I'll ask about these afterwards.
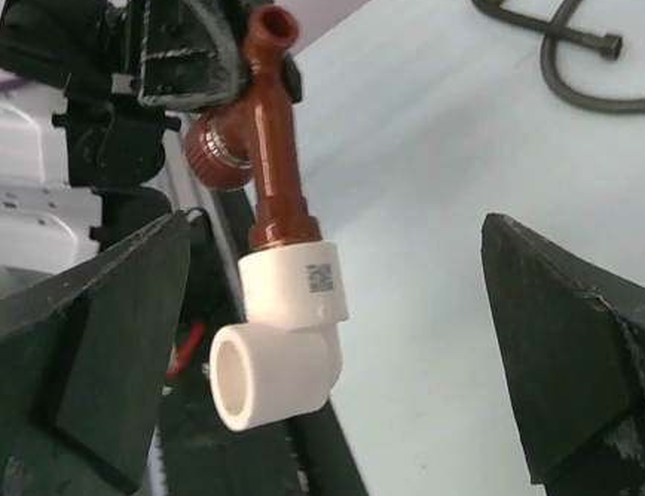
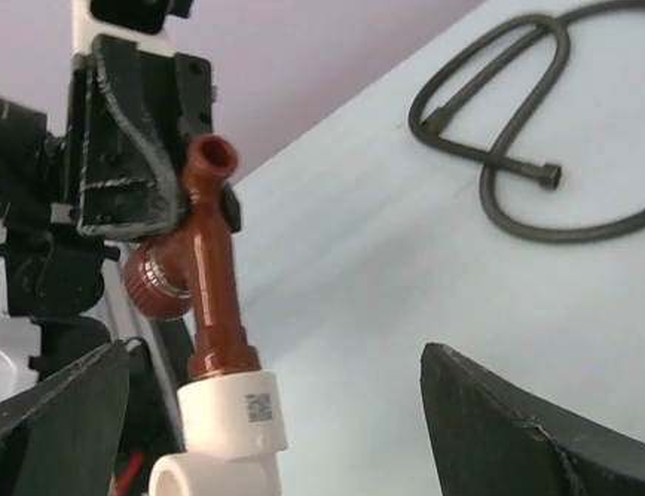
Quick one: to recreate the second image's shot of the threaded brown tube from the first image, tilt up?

yes

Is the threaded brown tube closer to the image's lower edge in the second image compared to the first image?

yes

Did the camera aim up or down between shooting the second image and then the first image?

down

